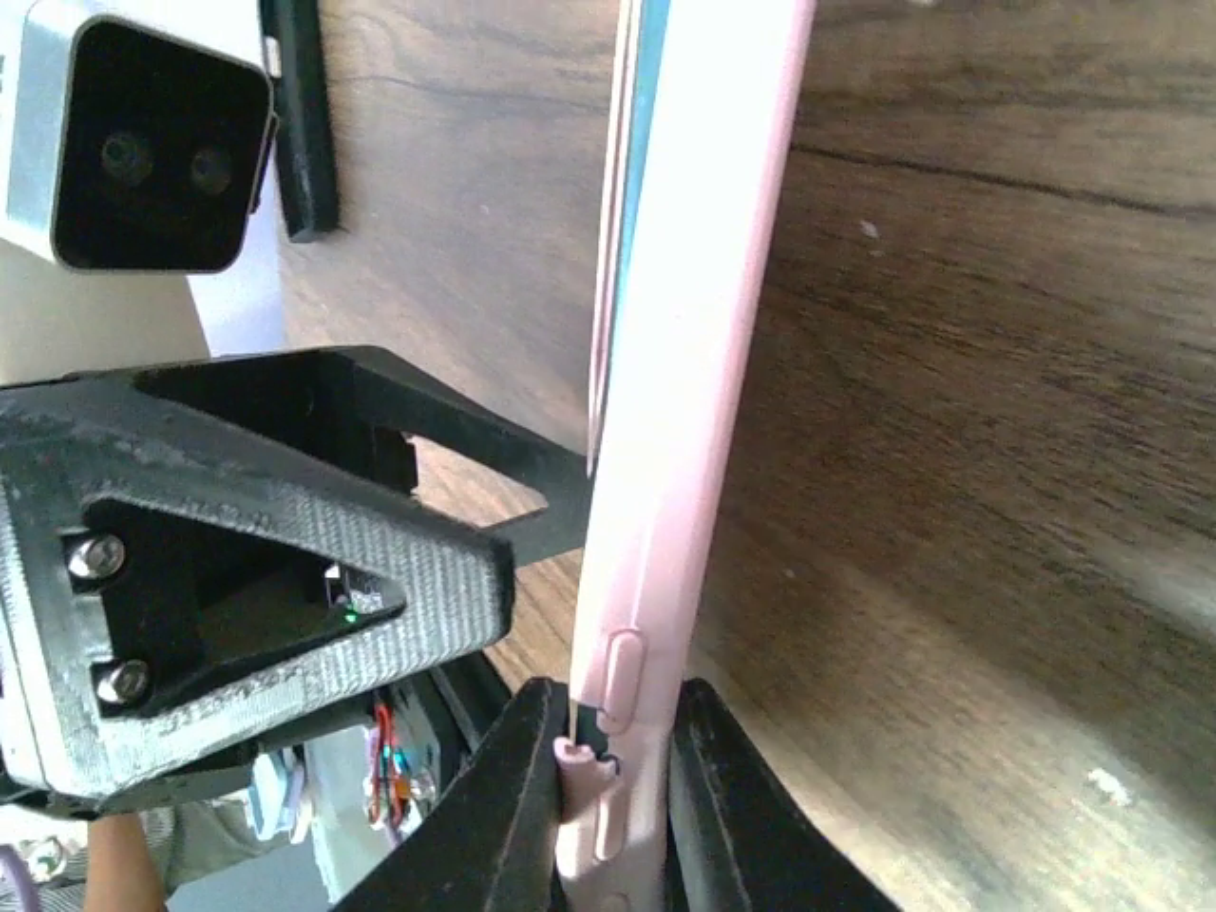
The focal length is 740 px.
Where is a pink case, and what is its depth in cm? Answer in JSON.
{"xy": [732, 56], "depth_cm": 6.4}
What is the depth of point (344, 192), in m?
0.343
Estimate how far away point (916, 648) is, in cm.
11.0
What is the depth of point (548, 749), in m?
0.073
